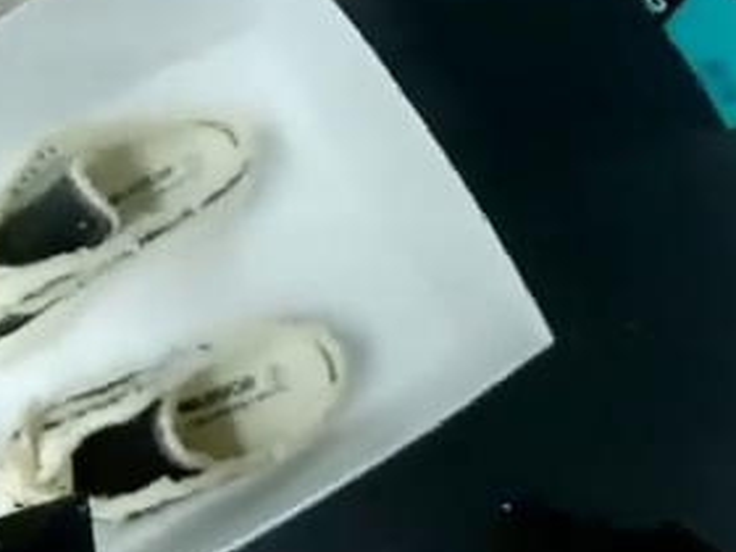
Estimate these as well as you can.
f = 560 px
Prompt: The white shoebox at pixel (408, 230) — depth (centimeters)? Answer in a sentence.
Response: From the lens, the white shoebox at pixel (408, 230) is about 34.9 centimeters away.

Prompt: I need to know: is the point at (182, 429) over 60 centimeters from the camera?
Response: No.

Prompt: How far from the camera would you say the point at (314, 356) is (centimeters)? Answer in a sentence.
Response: The camera is separated from the point at (314, 356) by 33.3 centimeters.

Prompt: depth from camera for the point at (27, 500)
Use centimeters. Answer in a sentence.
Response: Measured from the camera, the point at (27, 500) is 24.9 centimeters away.

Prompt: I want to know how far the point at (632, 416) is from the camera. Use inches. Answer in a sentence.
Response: Looking through the camera, the point at (632, 416) is about 15.7 inches away.

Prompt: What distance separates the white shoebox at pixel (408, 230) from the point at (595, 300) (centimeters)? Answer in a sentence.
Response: The distance separating the white shoebox at pixel (408, 230) and the point at (595, 300) is roughly 16.9 centimeters.

